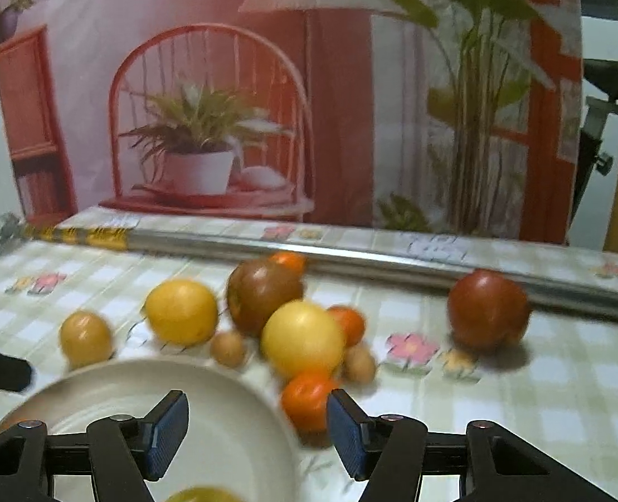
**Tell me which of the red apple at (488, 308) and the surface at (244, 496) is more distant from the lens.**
the red apple at (488, 308)

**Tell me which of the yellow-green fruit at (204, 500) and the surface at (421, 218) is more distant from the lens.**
the surface at (421, 218)

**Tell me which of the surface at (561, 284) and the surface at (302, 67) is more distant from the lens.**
the surface at (302, 67)

